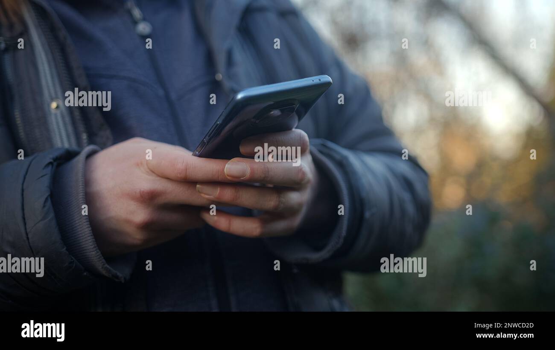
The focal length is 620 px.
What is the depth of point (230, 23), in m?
0.656
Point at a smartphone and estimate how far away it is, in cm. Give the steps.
Position in the image: (260, 114)
Edge pixels: (192, 153), (329, 77)
Size in pixels = sqrt((329 - 192)^2 + (153 - 77)^2) = 157 px
Real size ≈ 11.6 cm
Depth = focal length * real size / size in pixels = 620 * 11.6 / 157 = 45.8 cm
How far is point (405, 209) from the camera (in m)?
0.665
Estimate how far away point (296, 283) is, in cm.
62.2
